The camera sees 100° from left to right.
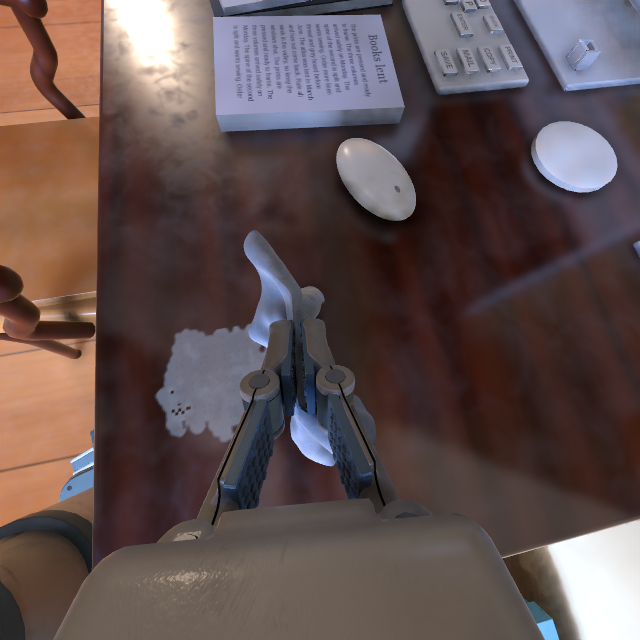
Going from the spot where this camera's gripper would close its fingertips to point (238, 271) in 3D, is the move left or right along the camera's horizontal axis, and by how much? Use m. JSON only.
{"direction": "left", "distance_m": 0.065}

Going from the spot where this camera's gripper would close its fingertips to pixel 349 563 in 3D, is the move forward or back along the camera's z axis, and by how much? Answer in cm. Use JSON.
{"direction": "back", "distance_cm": 9.2}

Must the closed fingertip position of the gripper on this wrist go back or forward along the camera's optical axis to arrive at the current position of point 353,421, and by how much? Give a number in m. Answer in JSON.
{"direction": "back", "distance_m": 0.051}

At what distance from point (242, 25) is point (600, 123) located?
17.36 inches

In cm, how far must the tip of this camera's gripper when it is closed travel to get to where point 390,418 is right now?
12.9

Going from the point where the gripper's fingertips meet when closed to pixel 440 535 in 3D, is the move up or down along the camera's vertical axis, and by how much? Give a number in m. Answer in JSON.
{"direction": "down", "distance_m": 0.021}

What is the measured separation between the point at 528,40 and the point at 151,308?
22.50 inches

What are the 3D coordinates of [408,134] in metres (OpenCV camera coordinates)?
(0.100, -0.211, 0.300)

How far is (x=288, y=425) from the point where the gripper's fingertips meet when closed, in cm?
10.7

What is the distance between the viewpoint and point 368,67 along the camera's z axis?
0.980 ft

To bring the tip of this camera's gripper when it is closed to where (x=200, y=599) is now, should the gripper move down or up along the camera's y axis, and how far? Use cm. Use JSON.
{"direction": "down", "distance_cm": 2.5}

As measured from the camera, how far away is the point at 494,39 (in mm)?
335

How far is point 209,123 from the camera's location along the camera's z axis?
0.952 ft

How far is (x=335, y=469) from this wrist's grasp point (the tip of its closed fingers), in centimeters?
12.8

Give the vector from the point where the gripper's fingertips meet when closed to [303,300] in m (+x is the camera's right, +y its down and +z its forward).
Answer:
(0.001, -0.028, 0.018)

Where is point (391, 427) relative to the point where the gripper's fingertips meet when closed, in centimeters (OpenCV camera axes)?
(7.0, 7.2, 8.4)

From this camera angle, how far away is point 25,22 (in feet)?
1.57

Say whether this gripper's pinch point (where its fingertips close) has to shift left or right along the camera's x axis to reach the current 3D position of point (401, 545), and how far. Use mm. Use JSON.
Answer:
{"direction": "right", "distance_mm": 25}

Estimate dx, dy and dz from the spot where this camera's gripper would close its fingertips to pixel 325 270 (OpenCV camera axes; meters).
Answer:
(0.016, -0.064, 0.117)

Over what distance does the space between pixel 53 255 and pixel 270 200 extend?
534mm
